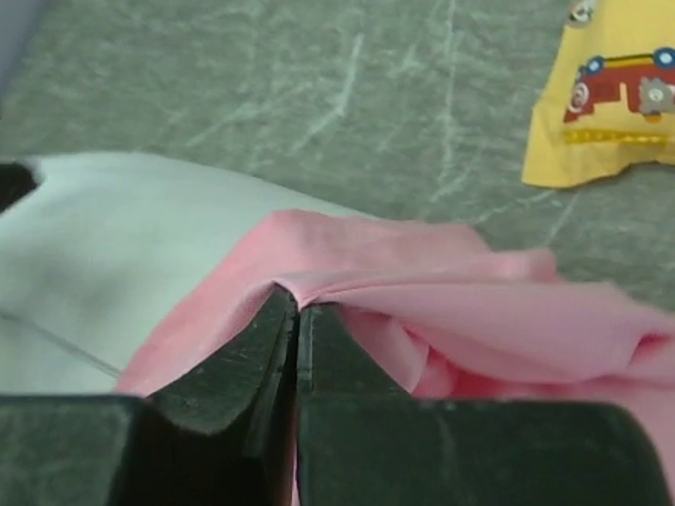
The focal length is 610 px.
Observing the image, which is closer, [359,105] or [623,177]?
[623,177]

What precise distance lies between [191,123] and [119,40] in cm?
18.0

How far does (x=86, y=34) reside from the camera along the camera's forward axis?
0.77 m

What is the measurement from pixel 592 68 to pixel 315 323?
1.598 ft

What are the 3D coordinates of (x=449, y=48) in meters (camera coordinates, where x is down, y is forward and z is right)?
(-0.213, 0.619, 0.117)

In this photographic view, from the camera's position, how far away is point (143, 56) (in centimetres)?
72.8

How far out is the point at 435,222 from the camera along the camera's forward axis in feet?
1.87

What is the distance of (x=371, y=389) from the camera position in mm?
83

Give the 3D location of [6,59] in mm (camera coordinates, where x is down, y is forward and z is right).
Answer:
(-262, 789, -448)

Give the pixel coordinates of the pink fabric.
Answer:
[466, 297]

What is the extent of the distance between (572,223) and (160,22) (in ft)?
1.78

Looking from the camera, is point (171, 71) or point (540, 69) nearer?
point (540, 69)

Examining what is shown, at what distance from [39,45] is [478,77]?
0.58 meters

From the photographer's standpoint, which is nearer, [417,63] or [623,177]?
[623,177]

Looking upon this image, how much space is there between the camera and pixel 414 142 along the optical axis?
0.60 meters

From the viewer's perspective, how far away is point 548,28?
597 mm

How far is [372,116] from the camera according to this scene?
24.42 inches

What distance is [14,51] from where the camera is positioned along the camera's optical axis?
0.80m
